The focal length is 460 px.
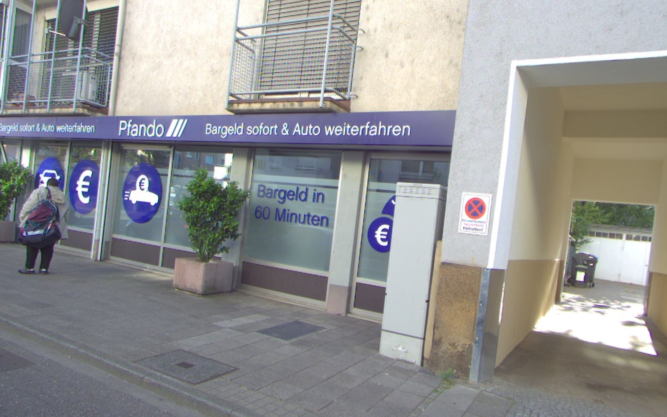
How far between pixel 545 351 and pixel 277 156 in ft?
19.1

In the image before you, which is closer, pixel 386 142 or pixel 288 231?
pixel 386 142

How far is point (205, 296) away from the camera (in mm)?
7231

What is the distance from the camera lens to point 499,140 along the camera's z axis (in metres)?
4.51

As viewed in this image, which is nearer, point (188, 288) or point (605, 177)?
point (188, 288)

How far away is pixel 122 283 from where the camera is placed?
7.66m

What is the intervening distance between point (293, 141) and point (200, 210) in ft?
5.84

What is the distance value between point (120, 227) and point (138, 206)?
860 mm

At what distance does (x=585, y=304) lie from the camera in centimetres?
1332

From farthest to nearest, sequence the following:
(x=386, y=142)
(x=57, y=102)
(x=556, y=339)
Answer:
(x=57, y=102) > (x=556, y=339) > (x=386, y=142)

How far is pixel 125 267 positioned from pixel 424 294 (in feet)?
23.0

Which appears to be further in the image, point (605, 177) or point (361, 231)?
point (605, 177)

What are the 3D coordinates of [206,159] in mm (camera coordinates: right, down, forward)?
(-3074, -1131, 11325)

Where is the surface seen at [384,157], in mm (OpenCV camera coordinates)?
(765, -727, 6785)

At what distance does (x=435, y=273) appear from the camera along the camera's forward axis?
187 inches

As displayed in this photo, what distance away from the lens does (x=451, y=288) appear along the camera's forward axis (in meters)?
4.58

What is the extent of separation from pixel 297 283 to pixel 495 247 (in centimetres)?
370

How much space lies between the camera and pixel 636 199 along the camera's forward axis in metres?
12.4

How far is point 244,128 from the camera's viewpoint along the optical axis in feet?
24.6

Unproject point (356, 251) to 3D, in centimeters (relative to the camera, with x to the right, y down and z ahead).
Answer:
(35, 62, 686)

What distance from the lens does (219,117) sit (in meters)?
7.83

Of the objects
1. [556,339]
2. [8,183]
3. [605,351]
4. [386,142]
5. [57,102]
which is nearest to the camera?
[386,142]

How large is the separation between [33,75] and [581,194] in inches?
584
